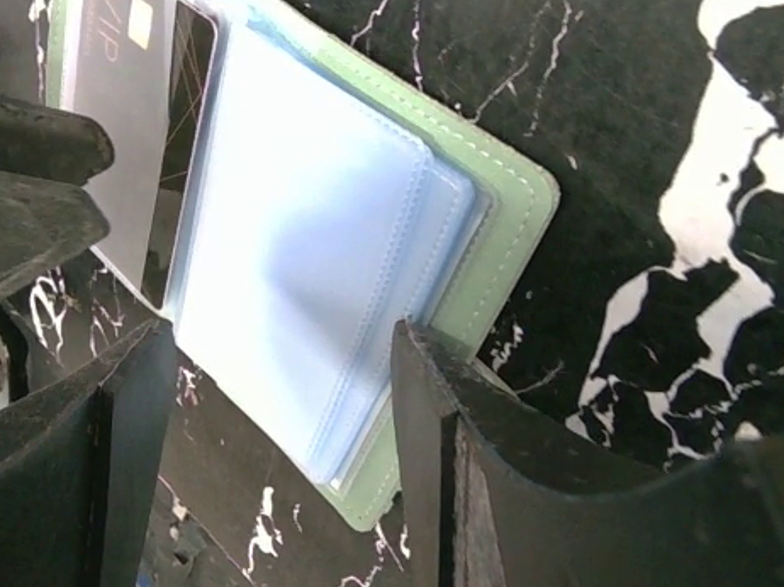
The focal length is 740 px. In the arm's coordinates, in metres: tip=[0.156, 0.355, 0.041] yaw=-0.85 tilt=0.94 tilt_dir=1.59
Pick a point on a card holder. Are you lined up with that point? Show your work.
Card holder: at (521, 201)
Going straight down, the gripper lands at: (348, 309)
Gap right in the image ~ 0.038 m
Gap up in the image ~ 0.031 m
Image right, in the arm's axes = (cos(yaw), sin(yaw)) = (cos(-0.85), sin(-0.85)) = (0.660, -0.751)
Image up, in the arm's axes = (-sin(yaw), cos(yaw)) = (0.751, 0.660)
Move = gap right * image right + gap up * image up = 0.038 * (0.660, -0.751) + 0.031 * (0.751, 0.660) = (0.048, -0.008) m
Goal = tip + move = (0.156, 0.355) + (0.048, -0.008) = (0.204, 0.347) m
Distance to move = sqrt(0.048**2 + (-0.008)**2) = 0.049 m
Lined up (within 0.02 m)? 0.049 >= 0.02, so no
